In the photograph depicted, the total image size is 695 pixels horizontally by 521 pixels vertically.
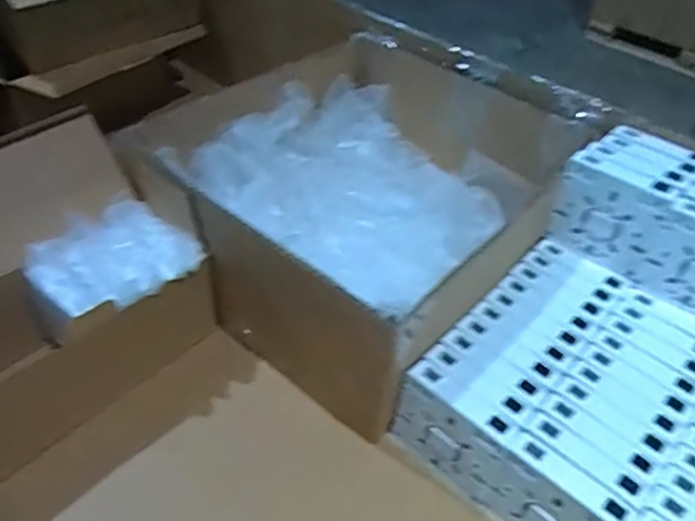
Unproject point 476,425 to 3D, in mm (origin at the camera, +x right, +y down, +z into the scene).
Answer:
(90, 115, 423)

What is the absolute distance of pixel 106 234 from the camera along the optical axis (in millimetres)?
488

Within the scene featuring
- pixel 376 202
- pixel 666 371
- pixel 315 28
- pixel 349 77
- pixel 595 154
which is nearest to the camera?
pixel 666 371

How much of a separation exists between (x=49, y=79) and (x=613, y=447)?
0.632 m

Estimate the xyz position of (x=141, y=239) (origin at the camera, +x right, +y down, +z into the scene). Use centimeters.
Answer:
(-16.6, -1.7, 49.2)

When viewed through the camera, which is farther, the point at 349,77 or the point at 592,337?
the point at 349,77

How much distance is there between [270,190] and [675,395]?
15.18 inches

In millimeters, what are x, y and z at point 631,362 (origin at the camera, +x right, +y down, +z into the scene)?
(221, 79, 472)

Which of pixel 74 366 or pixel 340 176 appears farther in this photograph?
pixel 340 176

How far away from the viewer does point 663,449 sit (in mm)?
419

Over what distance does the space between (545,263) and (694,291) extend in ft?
0.394

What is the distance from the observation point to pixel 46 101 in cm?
66.3

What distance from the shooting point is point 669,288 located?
514 mm

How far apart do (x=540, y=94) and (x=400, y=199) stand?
171 millimetres

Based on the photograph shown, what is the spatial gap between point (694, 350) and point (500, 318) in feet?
0.511

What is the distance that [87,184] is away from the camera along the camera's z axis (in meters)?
0.520

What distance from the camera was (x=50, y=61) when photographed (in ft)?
2.327

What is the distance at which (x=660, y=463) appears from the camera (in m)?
0.410

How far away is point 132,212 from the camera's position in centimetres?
50.6

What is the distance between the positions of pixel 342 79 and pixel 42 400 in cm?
44.4

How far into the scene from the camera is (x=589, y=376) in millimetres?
458

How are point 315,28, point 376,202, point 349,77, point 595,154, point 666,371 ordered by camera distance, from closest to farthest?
point 666,371
point 595,154
point 376,202
point 349,77
point 315,28

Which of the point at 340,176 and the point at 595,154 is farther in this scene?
the point at 340,176
